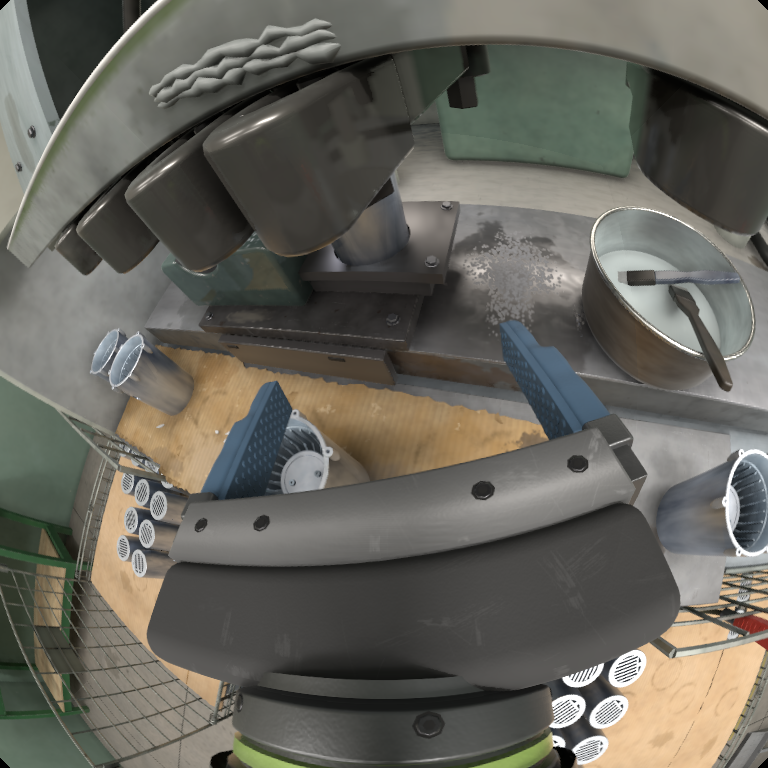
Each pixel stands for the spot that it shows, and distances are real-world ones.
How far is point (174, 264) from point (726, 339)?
24.56 inches

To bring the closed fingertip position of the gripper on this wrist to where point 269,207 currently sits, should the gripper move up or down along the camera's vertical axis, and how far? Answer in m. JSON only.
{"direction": "up", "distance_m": 0.031}

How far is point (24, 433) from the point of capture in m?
1.101

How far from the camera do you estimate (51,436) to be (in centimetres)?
130.4

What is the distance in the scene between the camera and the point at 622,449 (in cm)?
6.8

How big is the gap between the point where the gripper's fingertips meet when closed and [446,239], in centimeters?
19.5

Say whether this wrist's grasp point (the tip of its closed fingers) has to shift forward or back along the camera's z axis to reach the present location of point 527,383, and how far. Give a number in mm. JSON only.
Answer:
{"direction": "back", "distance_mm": 38}

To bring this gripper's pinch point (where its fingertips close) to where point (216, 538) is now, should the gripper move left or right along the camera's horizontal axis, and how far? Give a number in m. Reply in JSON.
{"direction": "left", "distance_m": 0.043}

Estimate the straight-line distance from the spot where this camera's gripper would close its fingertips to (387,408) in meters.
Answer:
0.206

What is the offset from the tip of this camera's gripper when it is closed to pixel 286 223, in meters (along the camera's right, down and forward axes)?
(-0.024, -0.029, -0.090)

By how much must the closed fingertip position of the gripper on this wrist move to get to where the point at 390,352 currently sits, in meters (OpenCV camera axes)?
(0.005, -0.025, 0.173)

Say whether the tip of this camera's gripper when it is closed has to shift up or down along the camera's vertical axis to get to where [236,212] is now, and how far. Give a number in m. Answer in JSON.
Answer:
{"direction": "up", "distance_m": 0.043}

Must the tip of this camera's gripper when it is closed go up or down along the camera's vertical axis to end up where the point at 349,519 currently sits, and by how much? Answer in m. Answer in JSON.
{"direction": "down", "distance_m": 0.035}

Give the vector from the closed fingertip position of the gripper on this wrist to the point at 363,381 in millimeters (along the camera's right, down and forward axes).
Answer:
(-27, 4, 231)

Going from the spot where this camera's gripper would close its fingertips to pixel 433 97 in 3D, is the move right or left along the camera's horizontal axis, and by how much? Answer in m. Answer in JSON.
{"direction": "right", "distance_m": 0.018}

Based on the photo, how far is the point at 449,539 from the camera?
0.053 m

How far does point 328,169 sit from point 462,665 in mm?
94

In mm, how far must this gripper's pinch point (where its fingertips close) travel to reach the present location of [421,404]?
201

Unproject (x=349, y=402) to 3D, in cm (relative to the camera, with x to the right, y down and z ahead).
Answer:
(-4.0, 2.1, 37.3)

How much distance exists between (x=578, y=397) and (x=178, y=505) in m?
0.892
